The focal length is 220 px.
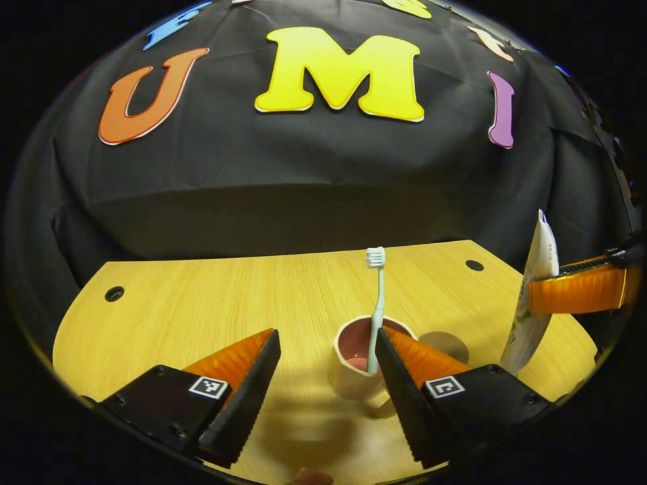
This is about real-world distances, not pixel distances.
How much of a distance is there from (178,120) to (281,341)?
1.588 ft

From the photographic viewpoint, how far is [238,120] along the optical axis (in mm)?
317

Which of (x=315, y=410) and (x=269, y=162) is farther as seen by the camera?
(x=269, y=162)

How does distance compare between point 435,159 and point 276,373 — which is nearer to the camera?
point 276,373

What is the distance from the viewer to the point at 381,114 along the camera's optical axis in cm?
34.4

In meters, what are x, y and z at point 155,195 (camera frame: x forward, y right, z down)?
(0.342, -0.355, -0.114)

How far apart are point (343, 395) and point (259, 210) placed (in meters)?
0.381

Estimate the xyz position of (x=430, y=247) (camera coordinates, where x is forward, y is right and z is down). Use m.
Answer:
(0.526, 0.287, 0.014)

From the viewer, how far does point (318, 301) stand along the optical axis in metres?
0.345

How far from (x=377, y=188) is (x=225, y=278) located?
37.1cm

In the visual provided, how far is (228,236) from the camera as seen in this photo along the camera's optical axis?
1.405ft

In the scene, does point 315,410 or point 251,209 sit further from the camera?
point 251,209

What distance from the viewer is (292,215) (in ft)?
1.415

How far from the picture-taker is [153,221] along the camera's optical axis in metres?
0.368

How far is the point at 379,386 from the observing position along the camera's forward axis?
0.504 feet

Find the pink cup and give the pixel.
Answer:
(360, 367)

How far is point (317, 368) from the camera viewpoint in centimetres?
22.4

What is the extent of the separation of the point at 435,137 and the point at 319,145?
0.860 feet
